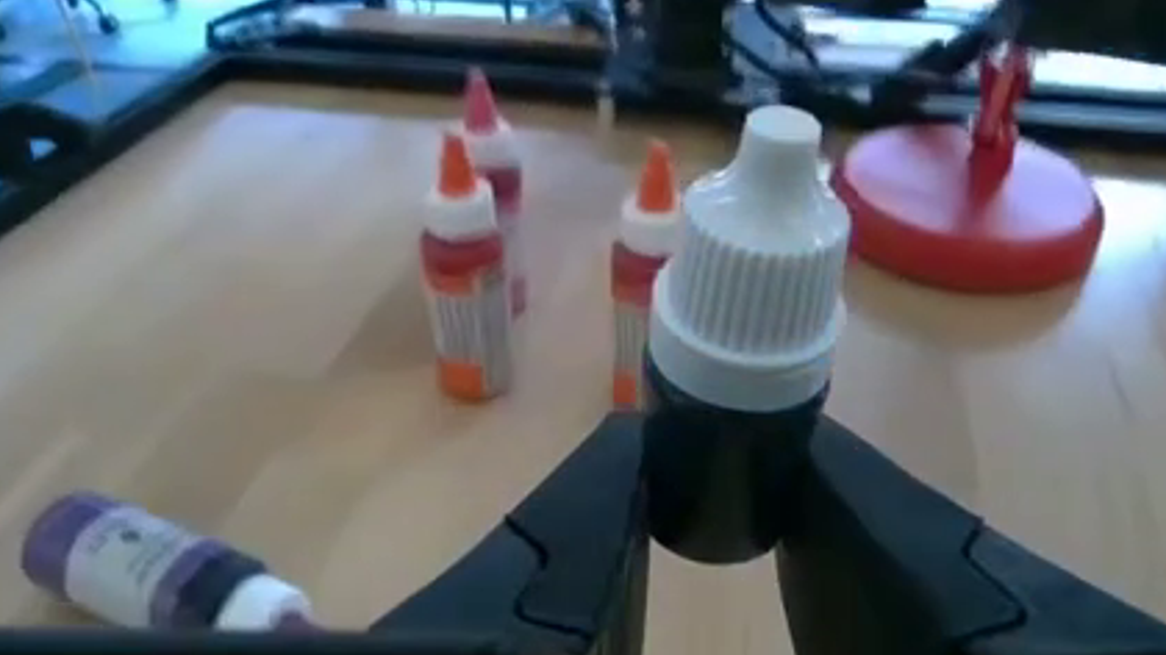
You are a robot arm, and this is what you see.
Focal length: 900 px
Q: Distance of the small dropper bottle at (748, 303) from the lens? No need to be exact. Write numbers in words.
A: Eight centimetres
Q: For a 4 centimetres opening, is the small dropper bottle at (748, 303) narrow enough?
A: Yes
